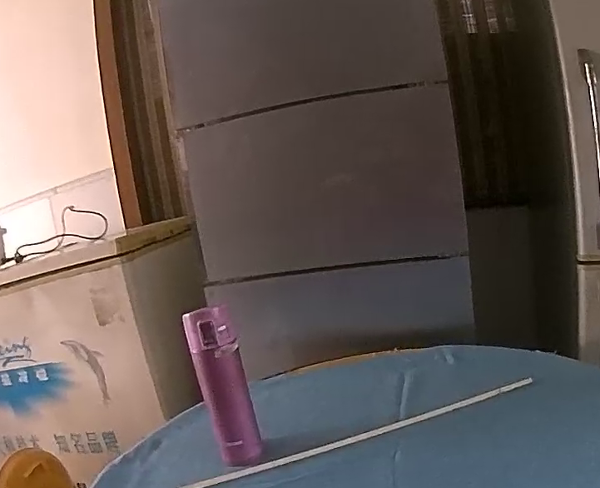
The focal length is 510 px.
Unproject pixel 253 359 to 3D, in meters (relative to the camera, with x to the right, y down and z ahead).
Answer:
(-0.103, 0.247, 1.088)

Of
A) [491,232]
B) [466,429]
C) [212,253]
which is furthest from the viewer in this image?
[491,232]

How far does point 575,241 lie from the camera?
0.932 metres

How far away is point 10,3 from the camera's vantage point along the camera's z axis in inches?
72.90

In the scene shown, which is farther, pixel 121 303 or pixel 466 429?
pixel 121 303

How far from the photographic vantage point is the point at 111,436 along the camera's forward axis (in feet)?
4.206

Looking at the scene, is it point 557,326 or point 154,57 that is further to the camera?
point 154,57

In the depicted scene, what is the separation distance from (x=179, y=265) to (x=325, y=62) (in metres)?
0.779

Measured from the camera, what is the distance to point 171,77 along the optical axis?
3.313 ft

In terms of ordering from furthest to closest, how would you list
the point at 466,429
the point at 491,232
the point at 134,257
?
the point at 491,232 → the point at 134,257 → the point at 466,429

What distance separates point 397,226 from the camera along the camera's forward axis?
3.158 feet

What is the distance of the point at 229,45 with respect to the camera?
970mm

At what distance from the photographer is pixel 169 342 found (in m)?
1.331

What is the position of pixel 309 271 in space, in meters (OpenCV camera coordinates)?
(0.020, 0.054, 1.021)

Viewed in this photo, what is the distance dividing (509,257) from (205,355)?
1223mm

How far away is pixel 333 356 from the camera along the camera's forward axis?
1.045m

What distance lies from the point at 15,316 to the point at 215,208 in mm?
719

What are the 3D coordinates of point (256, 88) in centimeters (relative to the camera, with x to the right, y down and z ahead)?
(-8.8, -30.8, 97.4)

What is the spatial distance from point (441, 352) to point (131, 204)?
4.391 ft

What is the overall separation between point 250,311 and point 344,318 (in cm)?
19.9

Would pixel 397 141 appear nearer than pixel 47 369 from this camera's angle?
Yes

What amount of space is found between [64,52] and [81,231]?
774 millimetres

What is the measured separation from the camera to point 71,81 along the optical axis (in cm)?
184.1
